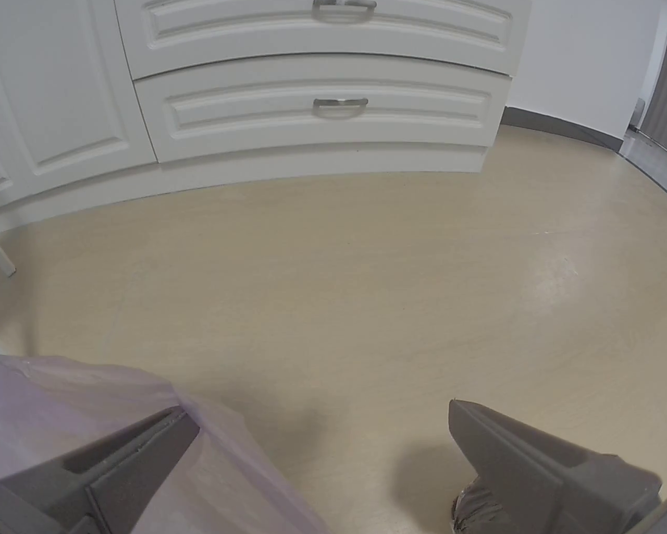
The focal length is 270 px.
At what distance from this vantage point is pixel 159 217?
0.499m

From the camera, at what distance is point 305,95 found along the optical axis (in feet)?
1.534

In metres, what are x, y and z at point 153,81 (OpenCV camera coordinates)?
(-0.329, -0.349, 0.380)

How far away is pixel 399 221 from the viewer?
1.623ft

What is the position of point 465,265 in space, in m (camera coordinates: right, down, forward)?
(0.215, -0.003, 0.417)

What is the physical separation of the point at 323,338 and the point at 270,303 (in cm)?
9.0

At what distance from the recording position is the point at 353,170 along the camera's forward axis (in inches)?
24.24

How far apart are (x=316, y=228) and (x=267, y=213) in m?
0.106

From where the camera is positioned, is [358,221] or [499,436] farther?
[358,221]

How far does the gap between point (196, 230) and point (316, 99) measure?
34.0cm

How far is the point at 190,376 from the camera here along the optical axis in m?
0.278

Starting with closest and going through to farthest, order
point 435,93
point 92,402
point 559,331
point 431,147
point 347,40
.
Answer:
point 92,402 → point 559,331 → point 347,40 → point 435,93 → point 431,147

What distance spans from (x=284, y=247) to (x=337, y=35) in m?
0.389

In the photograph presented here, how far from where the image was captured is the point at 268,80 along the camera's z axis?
1.420ft

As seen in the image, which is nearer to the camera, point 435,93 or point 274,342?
point 274,342

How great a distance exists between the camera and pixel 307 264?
41.1 cm

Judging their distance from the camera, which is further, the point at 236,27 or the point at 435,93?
the point at 435,93

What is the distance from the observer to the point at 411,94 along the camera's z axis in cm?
49.2

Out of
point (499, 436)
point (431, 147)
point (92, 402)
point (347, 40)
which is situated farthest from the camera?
point (431, 147)

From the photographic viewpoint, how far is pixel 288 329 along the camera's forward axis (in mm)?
330

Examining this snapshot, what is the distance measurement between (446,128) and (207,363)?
648 mm

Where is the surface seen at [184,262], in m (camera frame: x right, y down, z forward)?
(-0.246, -0.008, 0.408)

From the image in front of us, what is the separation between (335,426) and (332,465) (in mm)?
39
